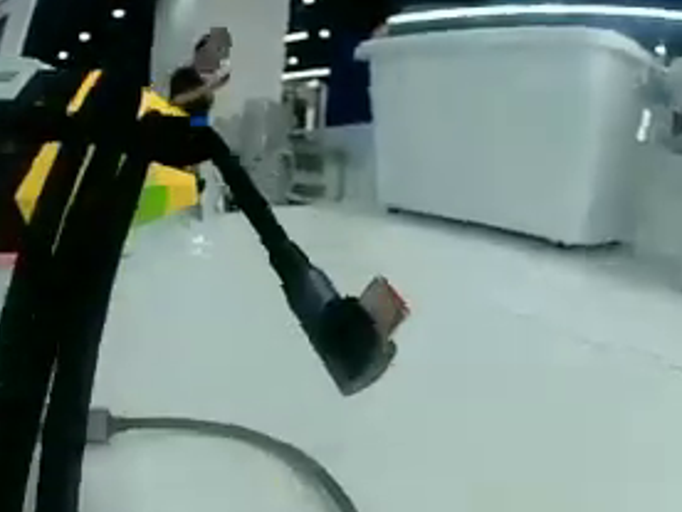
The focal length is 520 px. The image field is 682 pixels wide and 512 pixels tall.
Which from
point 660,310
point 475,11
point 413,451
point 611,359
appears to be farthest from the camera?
point 475,11

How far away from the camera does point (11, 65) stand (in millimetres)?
146

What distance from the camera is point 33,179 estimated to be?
0.12 metres

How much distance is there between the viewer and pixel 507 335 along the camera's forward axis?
314 millimetres

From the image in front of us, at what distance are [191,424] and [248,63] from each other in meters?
5.07

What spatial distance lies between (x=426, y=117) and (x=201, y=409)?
60.3cm

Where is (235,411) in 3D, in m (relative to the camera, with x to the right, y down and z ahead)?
(-0.047, 0.066, 0.216)

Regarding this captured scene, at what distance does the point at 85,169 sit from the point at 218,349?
17.2 cm

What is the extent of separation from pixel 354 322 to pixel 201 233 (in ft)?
1.89

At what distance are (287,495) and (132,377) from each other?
0.412ft

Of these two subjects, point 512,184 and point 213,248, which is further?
point 512,184

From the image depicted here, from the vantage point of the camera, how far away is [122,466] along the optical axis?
0.567ft

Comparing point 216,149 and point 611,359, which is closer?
point 216,149

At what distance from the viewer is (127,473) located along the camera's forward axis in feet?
0.55

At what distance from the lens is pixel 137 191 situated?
125mm

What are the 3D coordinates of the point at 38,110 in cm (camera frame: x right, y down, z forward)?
(-9.2, -4.9, 13.6)

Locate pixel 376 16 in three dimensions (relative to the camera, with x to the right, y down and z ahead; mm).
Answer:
(268, -2323, 4647)

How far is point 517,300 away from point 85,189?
1.109 feet

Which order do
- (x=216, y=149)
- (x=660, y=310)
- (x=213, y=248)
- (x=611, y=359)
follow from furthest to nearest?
1. (x=213, y=248)
2. (x=660, y=310)
3. (x=611, y=359)
4. (x=216, y=149)

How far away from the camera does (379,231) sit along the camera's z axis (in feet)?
2.15

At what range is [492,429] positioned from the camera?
205mm

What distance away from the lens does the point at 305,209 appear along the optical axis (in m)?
0.84

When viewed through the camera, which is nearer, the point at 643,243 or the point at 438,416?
the point at 438,416
